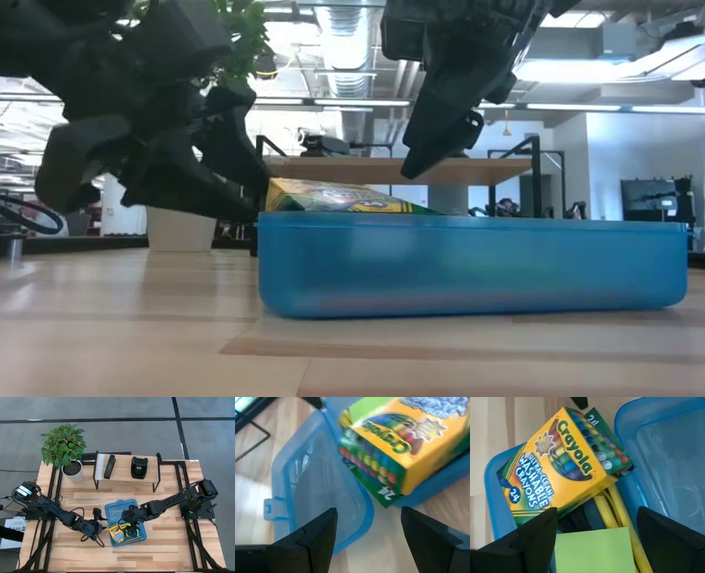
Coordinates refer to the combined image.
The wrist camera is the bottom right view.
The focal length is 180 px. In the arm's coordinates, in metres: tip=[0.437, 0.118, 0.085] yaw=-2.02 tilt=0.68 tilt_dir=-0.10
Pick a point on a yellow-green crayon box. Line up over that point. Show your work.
Yellow-green crayon box: pixel (559, 461)
Spot straight below the gripper: (611, 520)
Error right in the picture ≈ -0.035 m
Error up in the picture ≈ 0.047 m
Picture right, in the arm's axes = (cos(yaw), sin(yaw)) = (cos(-2.02), sin(-2.02)) = (-0.434, -0.901)
Picture up, in the arm's axes = (-sin(yaw), cos(yaw)) = (0.901, -0.434)
Move = error right × picture right + error up × picture up = -0.035 × (-0.434, -0.901) + 0.047 × (0.901, -0.434) = (0.058, 0.011) m
New position = tip + move = (0.437, 0.118) + (0.058, 0.011) = (0.495, 0.129) m
Length of the move = √(0.058² + 0.011²) = 0.059 m
Lined up already (within 0.02 m)? 0.059 ≥ 0.02, so no
